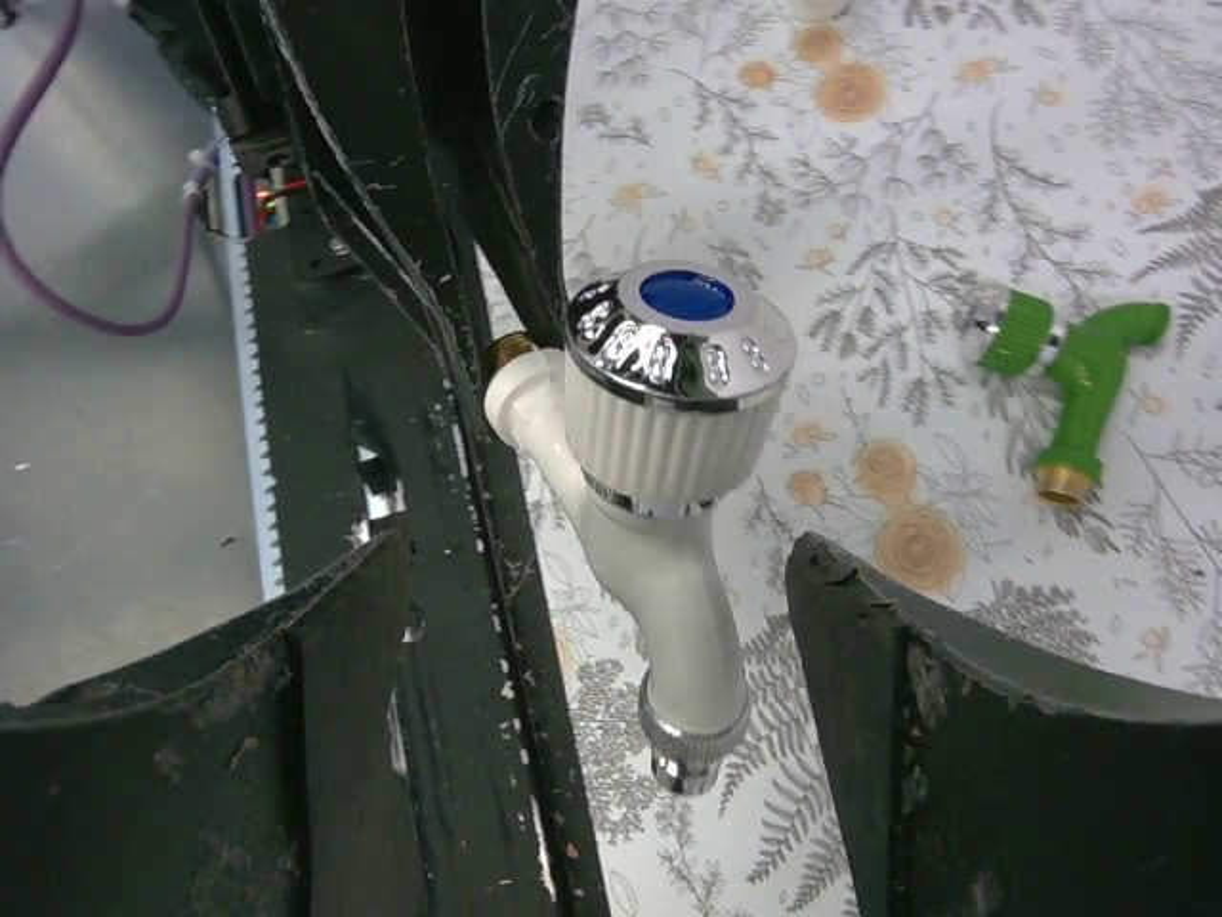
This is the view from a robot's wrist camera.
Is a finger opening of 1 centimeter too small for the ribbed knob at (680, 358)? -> Yes.
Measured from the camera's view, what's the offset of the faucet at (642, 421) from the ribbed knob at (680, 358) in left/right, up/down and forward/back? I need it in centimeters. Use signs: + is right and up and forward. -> (-0.5, -0.9, 0.3)
